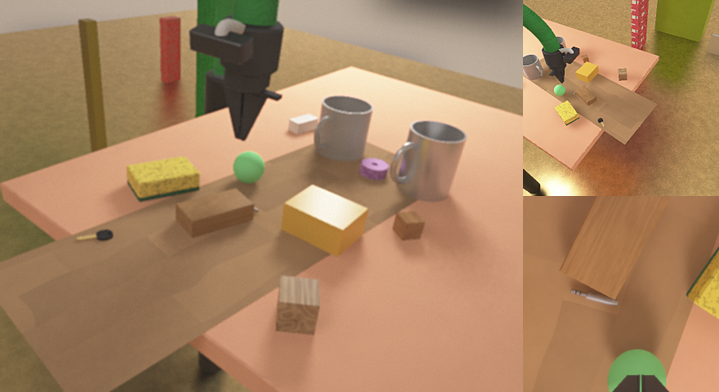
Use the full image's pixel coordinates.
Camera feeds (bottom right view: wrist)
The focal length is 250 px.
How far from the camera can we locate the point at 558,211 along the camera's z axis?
203 millimetres

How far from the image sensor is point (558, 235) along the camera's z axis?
207 millimetres

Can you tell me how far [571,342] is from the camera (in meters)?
0.224

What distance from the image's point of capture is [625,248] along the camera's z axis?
182 mm

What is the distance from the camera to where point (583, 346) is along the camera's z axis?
224 millimetres

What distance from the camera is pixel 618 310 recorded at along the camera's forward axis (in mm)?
217

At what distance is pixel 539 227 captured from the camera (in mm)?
206

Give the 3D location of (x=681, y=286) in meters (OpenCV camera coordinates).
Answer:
(0.053, -0.007, 0.212)

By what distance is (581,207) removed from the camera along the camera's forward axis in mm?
202
